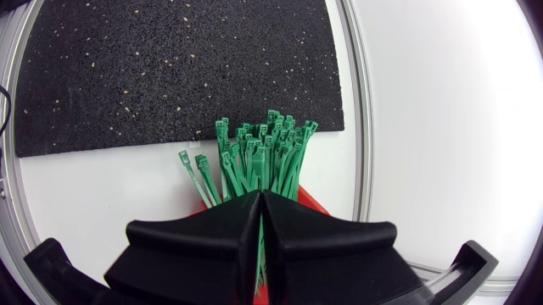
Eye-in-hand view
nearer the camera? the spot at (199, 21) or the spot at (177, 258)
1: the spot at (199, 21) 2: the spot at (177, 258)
2
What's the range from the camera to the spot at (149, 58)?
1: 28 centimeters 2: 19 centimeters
2
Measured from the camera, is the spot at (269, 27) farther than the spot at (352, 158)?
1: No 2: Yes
1
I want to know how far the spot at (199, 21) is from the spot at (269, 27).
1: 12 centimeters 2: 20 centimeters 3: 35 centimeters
1
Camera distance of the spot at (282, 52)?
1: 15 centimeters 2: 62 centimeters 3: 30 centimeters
3
